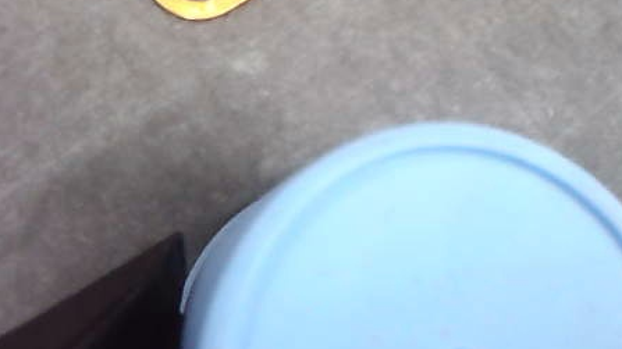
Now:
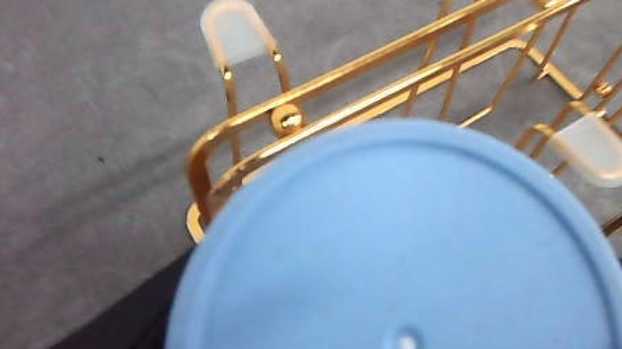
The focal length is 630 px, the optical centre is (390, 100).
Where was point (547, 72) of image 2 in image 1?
out of view
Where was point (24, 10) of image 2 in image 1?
out of view
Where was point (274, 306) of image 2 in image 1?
moved
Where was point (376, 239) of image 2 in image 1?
moved
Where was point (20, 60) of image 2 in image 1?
out of view
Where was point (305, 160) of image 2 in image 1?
moved
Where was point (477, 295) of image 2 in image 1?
moved
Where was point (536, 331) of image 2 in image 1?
moved
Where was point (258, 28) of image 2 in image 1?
out of view
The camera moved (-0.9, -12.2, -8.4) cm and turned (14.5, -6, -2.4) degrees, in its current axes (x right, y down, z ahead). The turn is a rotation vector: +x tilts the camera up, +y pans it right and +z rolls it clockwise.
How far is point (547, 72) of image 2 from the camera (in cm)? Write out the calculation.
In image 1: out of view, so can't triangulate
Depth ~ 39.4 cm
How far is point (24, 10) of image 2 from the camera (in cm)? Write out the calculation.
In image 1: out of view, so can't triangulate
Depth ~ 38.1 cm
